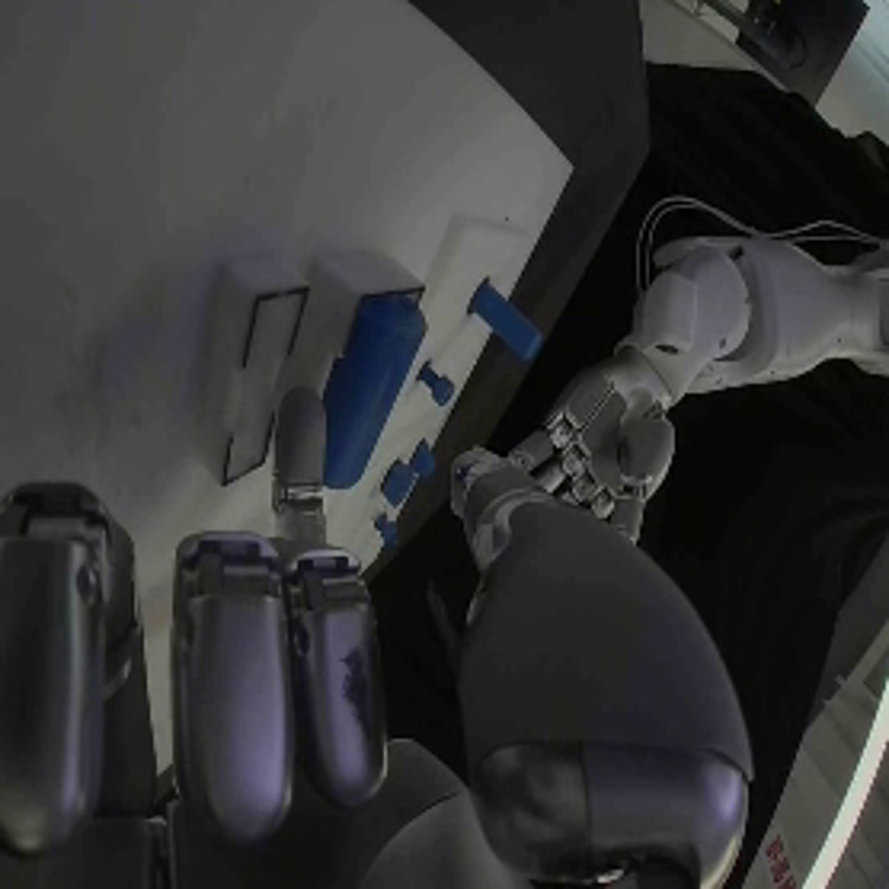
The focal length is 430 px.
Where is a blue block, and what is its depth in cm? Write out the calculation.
Location: (372, 385)
Endpoints: (331, 371), (396, 398)
Span in pixels = √((396 − 331)² + (398 − 371)²) = 70 px
Actual span ≈ 2.2 cm
Distance from the camera = focal length × actual span ÷ span in pixels = 430 × 2.2 ÷ 70 = 13.5 cm
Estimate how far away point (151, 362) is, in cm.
9.2
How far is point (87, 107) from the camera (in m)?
0.048
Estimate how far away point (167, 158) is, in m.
0.065
